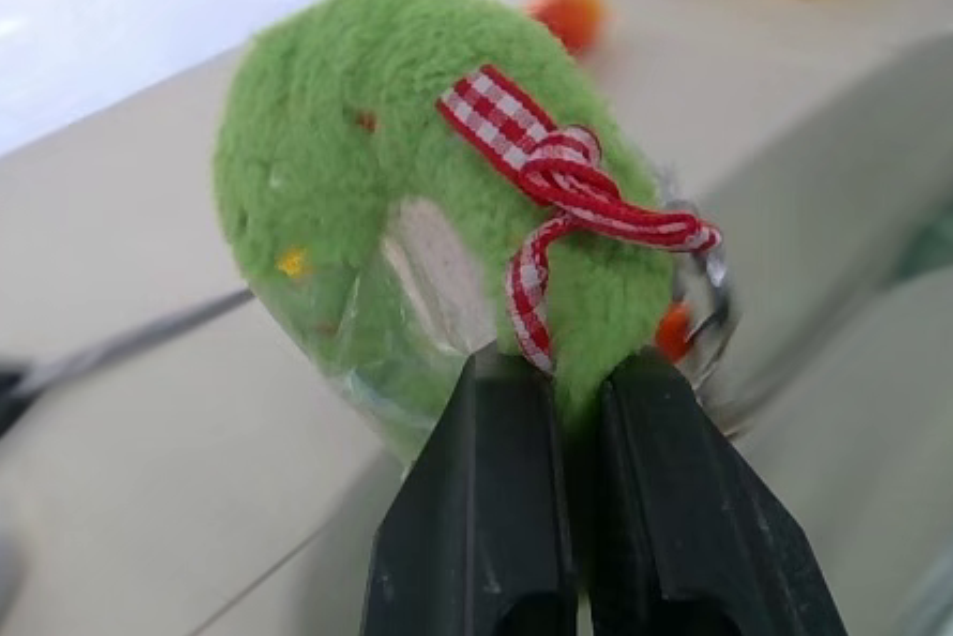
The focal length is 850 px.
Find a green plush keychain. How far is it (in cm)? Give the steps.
Position in the image: (390, 204)
Edge pixels: (287, 21), (594, 395)
Size in the image = √((594 − 287)² + (395 − 21)²) = 484 px
Real size ≈ 5.1 cm
Depth = focal length × real size ÷ size in the image = 850 × 5.1 ÷ 484 = 9.0 cm
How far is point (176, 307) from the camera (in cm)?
41.0
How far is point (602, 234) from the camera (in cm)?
8.3
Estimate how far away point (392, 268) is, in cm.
10.1
